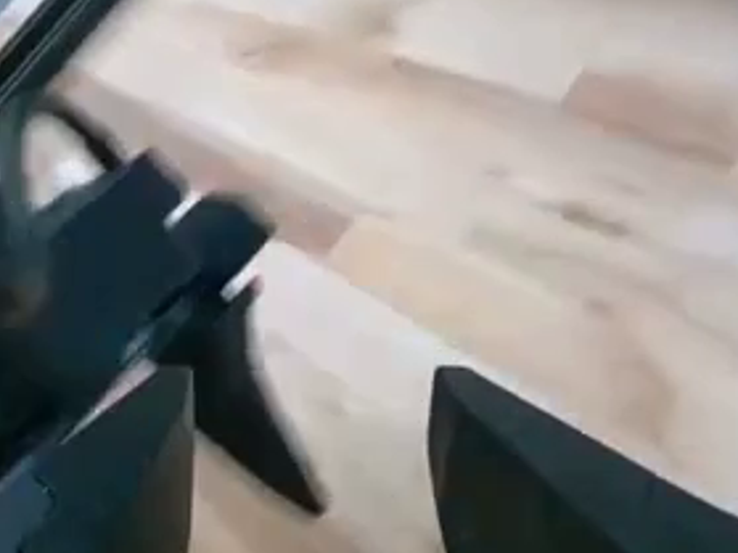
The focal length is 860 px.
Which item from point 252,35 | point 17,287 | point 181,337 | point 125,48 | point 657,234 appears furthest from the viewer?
point 125,48

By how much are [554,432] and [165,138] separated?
0.532m

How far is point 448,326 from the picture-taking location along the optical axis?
0.405 m

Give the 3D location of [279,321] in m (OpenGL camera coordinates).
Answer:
(-0.048, -0.023, -0.450)

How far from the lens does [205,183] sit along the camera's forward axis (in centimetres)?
53.8

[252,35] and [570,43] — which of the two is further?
[252,35]

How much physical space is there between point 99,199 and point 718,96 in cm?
30.0

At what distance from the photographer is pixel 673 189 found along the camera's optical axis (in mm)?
395

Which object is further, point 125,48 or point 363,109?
point 125,48

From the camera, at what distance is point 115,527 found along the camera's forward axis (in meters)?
0.064

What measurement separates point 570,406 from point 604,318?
41mm

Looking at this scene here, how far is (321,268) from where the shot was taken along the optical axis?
0.458m

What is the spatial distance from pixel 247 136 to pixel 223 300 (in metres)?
0.282

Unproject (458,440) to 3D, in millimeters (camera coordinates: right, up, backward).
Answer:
(9, -18, -95)

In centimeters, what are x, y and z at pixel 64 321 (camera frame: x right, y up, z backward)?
(-8.4, -1.2, -22.7)

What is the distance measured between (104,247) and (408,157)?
26.9 cm

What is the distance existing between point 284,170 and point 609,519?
453 mm

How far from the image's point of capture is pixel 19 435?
23.0cm

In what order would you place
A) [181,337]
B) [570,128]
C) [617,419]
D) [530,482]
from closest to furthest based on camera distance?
1. [530,482]
2. [181,337]
3. [617,419]
4. [570,128]

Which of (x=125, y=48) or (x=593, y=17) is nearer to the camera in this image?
(x=593, y=17)

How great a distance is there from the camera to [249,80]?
575mm

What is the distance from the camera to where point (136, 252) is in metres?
0.230

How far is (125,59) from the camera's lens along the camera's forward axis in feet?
2.187
